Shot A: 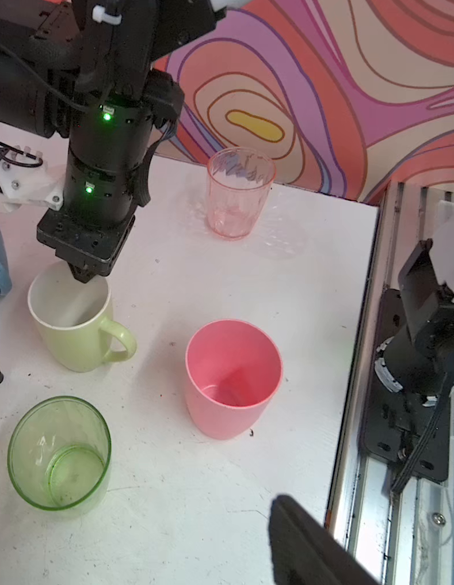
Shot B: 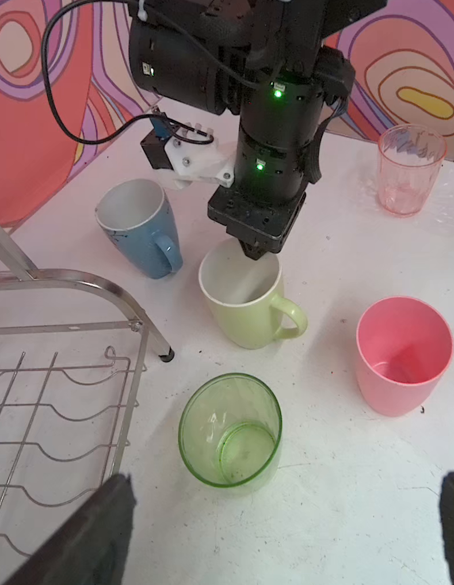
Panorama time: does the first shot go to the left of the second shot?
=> no
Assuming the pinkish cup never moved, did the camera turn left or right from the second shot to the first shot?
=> right
